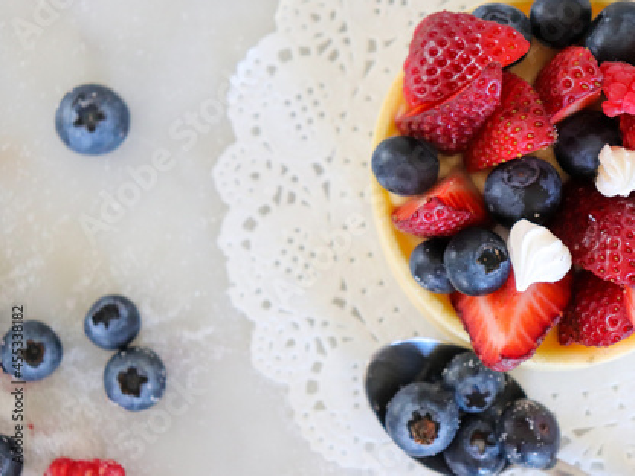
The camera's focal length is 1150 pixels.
estimated depth of the strawberry located at [512, 319] (inches): 9.0
more remote of the spot at pixel [451, 362] and the blueberry located at [522, 191]: spot at pixel [451, 362]
the spot at pixel [302, 286] behind the spot at pixel [521, 315] (depth) (inches): 1.4
depth to the spot at pixel [557, 23] (inches): 9.1
